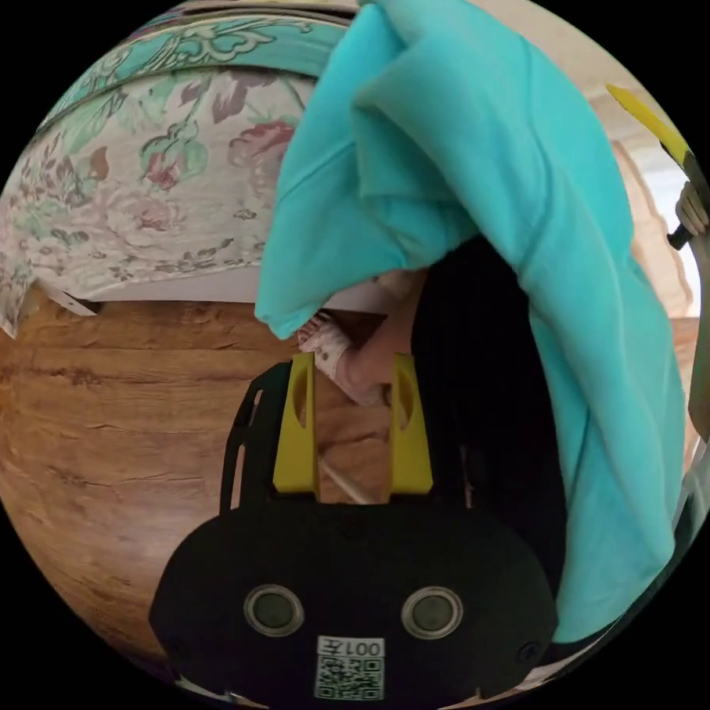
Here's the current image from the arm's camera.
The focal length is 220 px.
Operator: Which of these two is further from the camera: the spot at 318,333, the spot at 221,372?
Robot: The spot at 318,333
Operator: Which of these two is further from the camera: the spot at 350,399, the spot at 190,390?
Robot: The spot at 350,399
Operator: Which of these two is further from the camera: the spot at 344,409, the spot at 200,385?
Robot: The spot at 344,409
